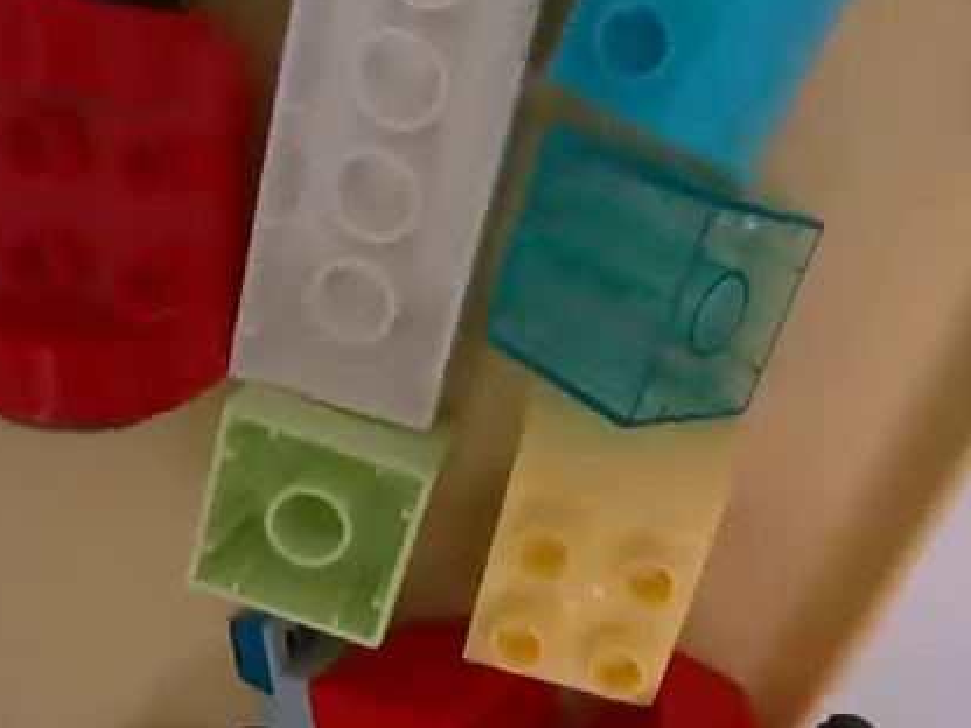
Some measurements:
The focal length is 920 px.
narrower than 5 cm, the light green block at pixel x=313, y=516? Yes
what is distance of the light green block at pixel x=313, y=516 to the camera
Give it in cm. Maybe 14.0 cm.
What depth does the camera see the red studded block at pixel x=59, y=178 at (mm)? Roughly 124 mm from the viewpoint.
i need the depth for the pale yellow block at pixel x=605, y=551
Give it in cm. It's about 14.1 cm away.
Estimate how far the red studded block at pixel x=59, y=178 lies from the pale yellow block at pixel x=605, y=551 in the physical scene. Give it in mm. Around 94 mm, point to point.
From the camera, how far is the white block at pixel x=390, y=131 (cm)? The white block at pixel x=390, y=131 sits about 12.5 cm away.
